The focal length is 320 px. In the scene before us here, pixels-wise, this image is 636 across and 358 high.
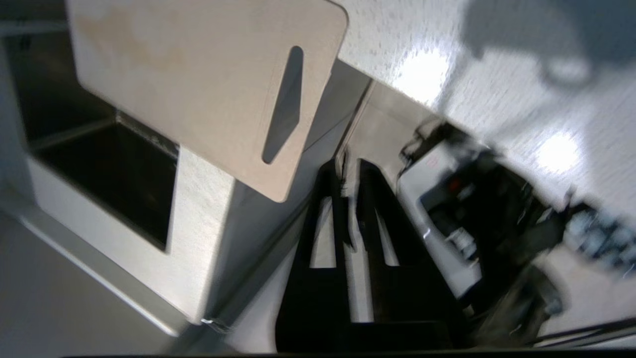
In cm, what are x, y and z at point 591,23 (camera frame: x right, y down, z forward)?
(19.6, -11.2, 22.8)

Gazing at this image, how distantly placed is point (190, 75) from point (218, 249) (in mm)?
279

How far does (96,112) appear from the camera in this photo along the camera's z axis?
0.773 metres

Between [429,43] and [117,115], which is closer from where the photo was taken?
[429,43]

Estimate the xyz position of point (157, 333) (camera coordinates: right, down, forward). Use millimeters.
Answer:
(-375, 357, 732)

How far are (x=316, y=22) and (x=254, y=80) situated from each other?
0.325ft

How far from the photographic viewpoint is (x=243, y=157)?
1.389 feet

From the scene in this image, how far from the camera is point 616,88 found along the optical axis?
0.235m

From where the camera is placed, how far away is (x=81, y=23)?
17.71 inches

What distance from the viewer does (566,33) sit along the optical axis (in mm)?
236

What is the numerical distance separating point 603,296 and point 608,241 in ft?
1.521

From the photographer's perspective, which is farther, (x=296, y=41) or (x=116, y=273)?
(x=116, y=273)

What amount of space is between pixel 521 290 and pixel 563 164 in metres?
0.494

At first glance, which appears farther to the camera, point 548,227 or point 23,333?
point 548,227

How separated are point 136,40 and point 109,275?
55.3 cm

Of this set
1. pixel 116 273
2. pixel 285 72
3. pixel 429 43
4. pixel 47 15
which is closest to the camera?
pixel 429 43

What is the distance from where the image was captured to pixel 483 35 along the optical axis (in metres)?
0.259

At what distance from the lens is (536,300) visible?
646mm

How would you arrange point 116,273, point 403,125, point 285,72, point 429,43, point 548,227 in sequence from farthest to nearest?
1. point 403,125
2. point 548,227
3. point 116,273
4. point 285,72
5. point 429,43

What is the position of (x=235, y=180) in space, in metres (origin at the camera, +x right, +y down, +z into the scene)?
(-0.118, 0.002, 0.451)

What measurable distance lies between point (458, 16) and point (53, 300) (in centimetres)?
95.5

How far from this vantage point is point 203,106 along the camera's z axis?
415 millimetres

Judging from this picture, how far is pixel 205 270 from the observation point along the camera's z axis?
576 millimetres
